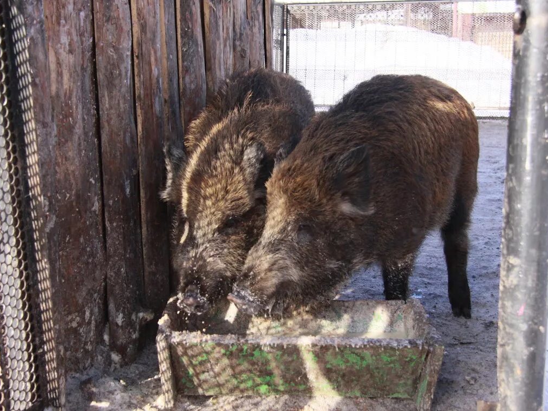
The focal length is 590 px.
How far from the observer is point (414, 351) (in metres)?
2.79

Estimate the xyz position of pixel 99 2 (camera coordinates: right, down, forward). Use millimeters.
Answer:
(-942, -1094, 3161)

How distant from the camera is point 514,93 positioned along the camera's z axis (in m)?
1.46

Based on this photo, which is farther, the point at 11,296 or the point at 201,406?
the point at 201,406

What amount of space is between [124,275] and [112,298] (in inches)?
7.0

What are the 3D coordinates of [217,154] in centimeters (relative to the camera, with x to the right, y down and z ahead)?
(-38, -34, 391)

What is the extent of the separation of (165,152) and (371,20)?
10.3m

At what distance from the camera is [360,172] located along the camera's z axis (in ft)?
11.2

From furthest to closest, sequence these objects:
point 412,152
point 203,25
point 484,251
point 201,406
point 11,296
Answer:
point 484,251 > point 203,25 > point 412,152 > point 201,406 > point 11,296

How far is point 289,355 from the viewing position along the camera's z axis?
285 cm

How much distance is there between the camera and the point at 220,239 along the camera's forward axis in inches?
144

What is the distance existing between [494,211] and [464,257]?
9.57ft

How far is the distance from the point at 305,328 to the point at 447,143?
62.7 inches

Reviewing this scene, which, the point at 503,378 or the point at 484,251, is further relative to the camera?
the point at 484,251

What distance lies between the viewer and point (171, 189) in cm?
385

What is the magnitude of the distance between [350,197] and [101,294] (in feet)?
4.99

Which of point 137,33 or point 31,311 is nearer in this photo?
point 31,311

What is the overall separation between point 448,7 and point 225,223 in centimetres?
1148

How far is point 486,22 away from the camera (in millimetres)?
13275

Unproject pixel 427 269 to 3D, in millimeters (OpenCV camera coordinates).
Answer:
(1393, 584, 5326)

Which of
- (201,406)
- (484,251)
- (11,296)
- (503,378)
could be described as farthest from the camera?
(484,251)

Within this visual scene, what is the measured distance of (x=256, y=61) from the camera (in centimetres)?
609

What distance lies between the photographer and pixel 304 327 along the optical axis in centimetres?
354
